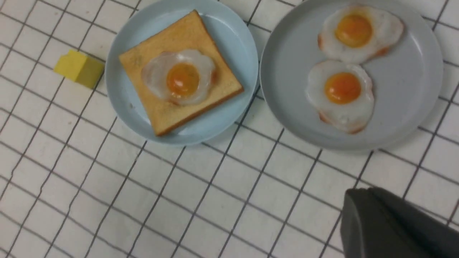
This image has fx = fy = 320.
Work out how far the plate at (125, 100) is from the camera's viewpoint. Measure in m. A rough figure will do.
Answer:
approx. 0.41 m
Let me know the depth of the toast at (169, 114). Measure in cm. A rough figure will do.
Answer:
approx. 38 cm
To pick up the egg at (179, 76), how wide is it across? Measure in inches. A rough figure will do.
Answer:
approx. 3 in
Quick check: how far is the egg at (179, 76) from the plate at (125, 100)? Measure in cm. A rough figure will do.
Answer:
approx. 8 cm
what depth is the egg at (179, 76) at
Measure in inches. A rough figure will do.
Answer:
approx. 15 in
